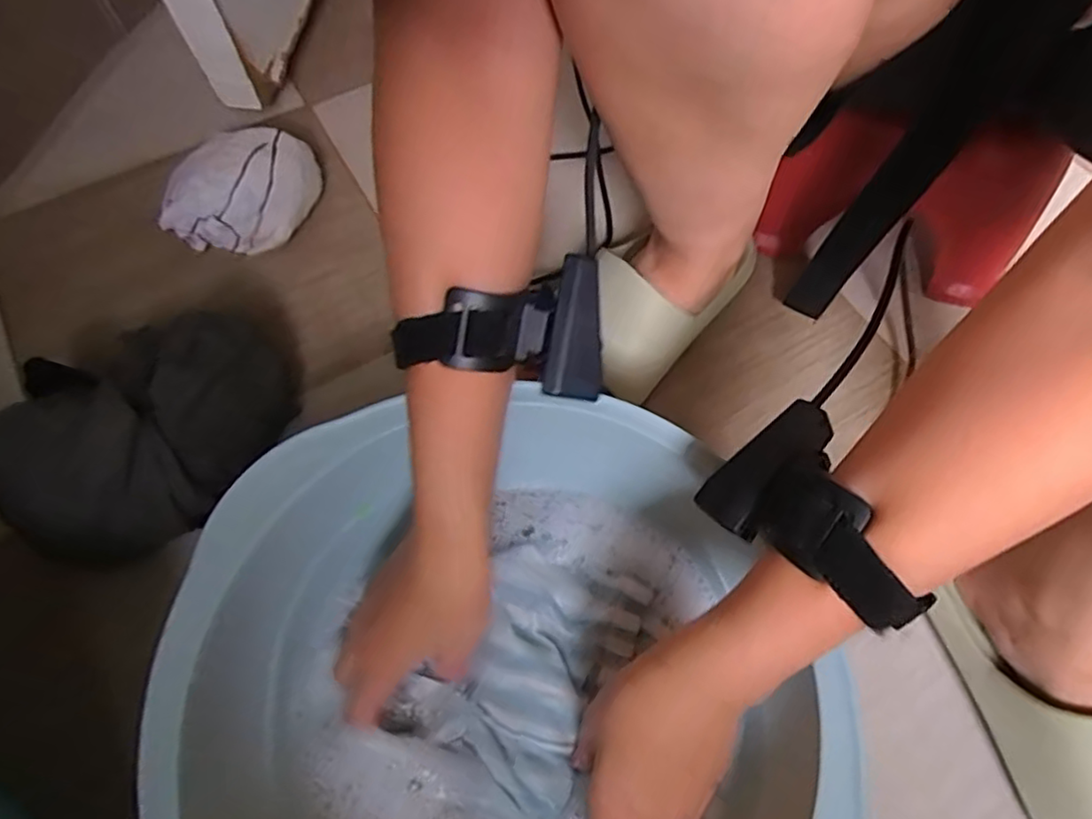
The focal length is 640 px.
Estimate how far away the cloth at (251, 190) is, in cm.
53.3
